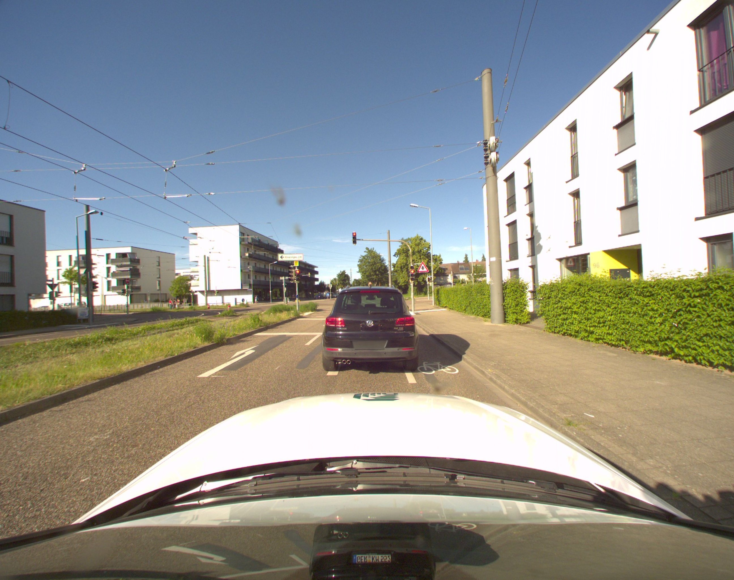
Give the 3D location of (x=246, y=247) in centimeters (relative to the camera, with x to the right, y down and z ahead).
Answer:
(-2733, -874, 5965)

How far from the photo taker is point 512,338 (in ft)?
24.6

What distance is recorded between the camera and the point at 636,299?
548cm

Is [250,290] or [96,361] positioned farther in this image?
[250,290]

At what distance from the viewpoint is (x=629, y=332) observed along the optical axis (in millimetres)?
5708

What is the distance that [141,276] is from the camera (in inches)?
2422

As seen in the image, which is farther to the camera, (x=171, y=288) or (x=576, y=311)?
(x=171, y=288)

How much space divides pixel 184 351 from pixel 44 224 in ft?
89.7

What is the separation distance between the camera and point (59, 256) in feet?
198

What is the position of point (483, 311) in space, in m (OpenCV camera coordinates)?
(5.33, 1.08, 13.10)

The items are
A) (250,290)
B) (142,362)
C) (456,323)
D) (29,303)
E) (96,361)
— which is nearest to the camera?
(142,362)

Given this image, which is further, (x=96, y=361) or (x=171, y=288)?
(x=171, y=288)

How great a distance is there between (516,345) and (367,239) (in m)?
14.5

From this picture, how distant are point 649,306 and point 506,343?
2734mm

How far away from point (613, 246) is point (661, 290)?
20.4 ft

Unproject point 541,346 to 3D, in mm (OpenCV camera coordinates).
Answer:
(3923, 1326, 6347)

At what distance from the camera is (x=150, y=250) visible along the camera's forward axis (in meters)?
64.1

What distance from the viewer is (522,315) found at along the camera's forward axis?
10429 mm

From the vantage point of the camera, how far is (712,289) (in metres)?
4.23

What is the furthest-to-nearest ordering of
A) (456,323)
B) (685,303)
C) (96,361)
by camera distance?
(456,323) > (96,361) > (685,303)

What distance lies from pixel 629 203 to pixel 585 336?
557 cm

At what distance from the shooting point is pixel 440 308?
20370 mm

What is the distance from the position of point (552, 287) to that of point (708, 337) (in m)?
3.63
